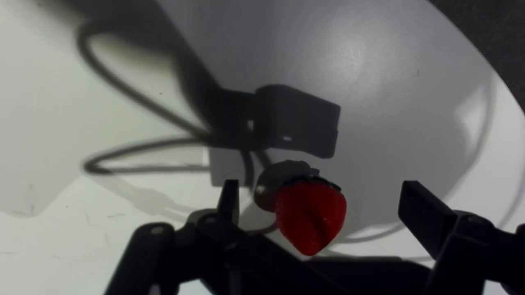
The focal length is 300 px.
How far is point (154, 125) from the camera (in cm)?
18.6
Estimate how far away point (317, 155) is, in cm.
20.9
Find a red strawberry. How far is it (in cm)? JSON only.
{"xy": [310, 203], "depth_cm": 18.9}
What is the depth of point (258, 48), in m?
0.172
